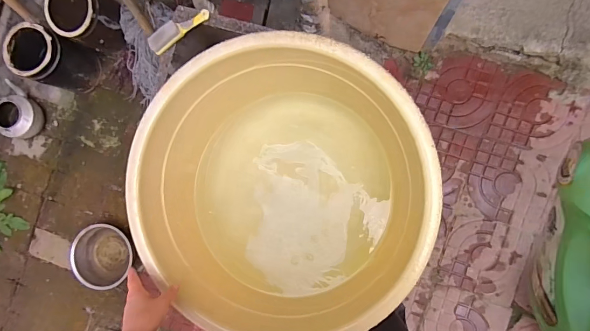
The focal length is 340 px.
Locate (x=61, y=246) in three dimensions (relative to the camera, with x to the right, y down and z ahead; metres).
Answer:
(-0.922, 0.320, 1.339)

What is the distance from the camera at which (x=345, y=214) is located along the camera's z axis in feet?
2.198

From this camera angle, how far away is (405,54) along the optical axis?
1150 millimetres

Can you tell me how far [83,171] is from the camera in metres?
1.333

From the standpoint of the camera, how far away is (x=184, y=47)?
856mm

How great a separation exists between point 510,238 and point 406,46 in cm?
70.6

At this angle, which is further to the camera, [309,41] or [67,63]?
[67,63]

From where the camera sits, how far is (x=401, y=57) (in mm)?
1154

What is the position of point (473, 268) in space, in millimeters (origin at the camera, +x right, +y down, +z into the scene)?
(582, 337, 1090)

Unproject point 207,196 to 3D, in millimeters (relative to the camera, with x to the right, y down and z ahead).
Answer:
(-194, 70, 752)

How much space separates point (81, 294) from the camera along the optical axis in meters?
1.283

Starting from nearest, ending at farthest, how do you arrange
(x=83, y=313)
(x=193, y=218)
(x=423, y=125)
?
(x=423, y=125) < (x=193, y=218) < (x=83, y=313)

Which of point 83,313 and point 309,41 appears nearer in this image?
point 309,41

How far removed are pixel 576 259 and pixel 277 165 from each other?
0.501 metres

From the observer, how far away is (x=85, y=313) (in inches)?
50.52

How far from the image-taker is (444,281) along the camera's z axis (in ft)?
3.607

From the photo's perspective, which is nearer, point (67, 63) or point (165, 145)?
point (165, 145)

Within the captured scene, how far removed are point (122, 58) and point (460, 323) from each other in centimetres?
149.4

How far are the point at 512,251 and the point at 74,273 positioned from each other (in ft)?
4.998

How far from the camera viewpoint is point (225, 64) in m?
0.569

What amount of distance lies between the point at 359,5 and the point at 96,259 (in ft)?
4.125

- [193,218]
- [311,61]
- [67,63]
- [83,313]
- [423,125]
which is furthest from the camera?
[83,313]

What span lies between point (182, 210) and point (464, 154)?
2.950 ft
